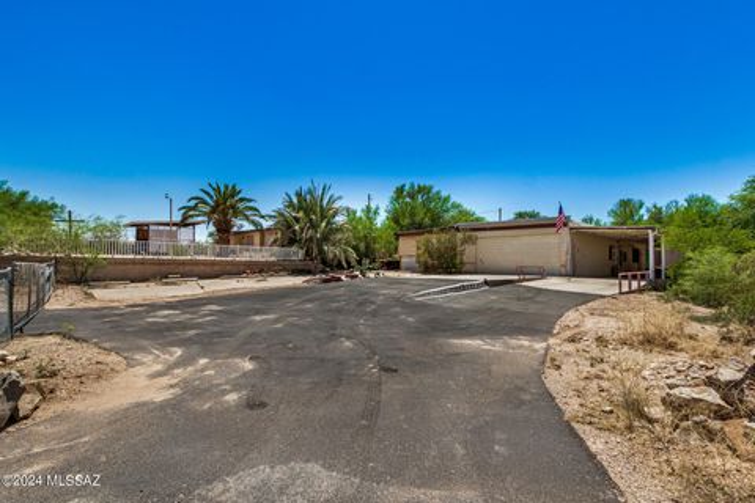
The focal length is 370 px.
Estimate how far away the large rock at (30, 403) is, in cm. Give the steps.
Edge pixels: (40, 393), (18, 417)
Physical size ≈ 35.4 cm
Apparent size = √((40 − 18)² + (417 − 393)²) = 33 px
Distance = focal length × physical size / apparent size = 370 × 35.4 / 33 = 396.9 cm
